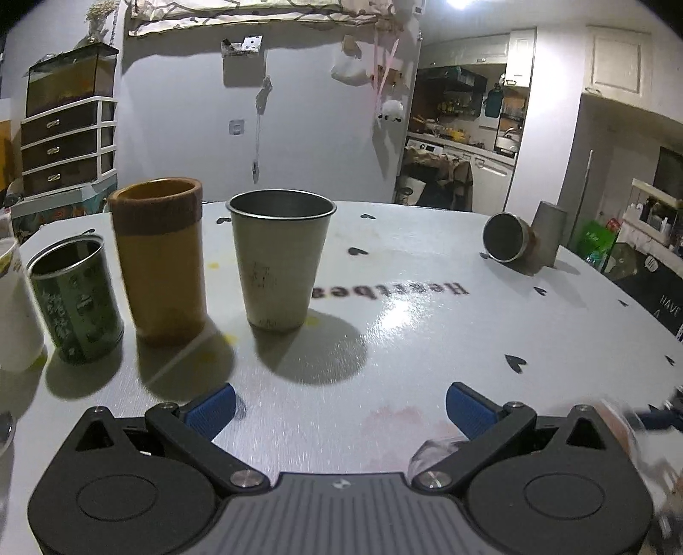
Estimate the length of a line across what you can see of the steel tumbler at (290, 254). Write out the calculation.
Actual size ≈ 11.4 cm
Edges: (278, 189), (303, 323)
Size in the image = √((303 − 278)² + (323 − 189)²) = 136 px
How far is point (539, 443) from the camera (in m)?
0.080
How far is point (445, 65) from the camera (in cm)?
214.5
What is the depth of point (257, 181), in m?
1.054
